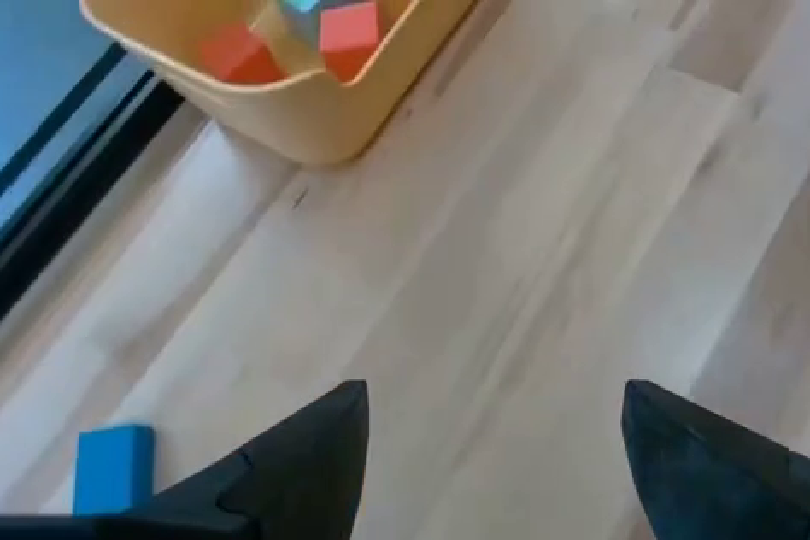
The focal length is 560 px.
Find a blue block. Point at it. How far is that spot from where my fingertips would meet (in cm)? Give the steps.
Where the fingertips would meet: at (502, 409), depth: about 11.0 cm
Blue block: at (117, 465), depth: about 24.6 cm
Forward = object depth - fingertip depth = 24.6 - 11.0 = 13.6 cm
Right of the fingertips: about -16.0 cm
Down from the fingertips: about 4.9 cm
Straight-line distance = sqrt(forward^2 + right^2 + down^2) = sqrt(13.6^2 + (-16.0)^2 + 4.9^2) = 21.6 cm
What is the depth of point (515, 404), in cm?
24.1
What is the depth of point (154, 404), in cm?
26.9
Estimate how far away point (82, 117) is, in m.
0.316
